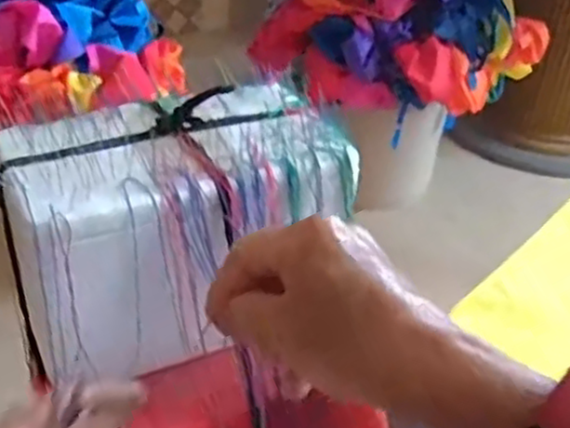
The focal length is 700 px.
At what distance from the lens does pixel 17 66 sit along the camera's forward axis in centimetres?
102.1

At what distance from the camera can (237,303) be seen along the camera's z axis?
1.071ft

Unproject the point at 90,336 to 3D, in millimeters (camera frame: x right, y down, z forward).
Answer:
(-152, 96, 546)

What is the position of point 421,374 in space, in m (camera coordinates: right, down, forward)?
(0.049, 0.057, 0.253)

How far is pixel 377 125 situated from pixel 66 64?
25.68 inches

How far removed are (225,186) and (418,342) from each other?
0.308 meters

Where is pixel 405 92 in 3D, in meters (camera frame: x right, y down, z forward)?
(0.232, -0.234, 1.364)

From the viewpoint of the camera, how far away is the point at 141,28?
1219 millimetres

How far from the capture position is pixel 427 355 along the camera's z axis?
25.5cm

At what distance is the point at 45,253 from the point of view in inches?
19.19

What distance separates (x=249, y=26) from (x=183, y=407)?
1.817m

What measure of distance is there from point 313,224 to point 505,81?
56.60 inches

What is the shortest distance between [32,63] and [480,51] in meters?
0.802

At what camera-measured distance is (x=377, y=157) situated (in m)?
1.546

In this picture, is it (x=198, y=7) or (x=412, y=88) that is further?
(x=198, y=7)

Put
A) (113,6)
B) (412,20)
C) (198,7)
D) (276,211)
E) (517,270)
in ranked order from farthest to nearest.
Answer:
1. (198,7)
2. (412,20)
3. (113,6)
4. (517,270)
5. (276,211)

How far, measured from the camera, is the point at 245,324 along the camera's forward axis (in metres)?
0.328

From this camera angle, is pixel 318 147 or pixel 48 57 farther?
pixel 48 57

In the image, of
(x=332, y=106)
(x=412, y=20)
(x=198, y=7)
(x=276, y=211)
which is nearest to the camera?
(x=276, y=211)

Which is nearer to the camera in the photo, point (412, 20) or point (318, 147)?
point (318, 147)

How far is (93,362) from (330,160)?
0.251 meters

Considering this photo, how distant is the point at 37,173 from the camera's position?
1.678ft

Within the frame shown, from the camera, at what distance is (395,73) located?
134.0 centimetres
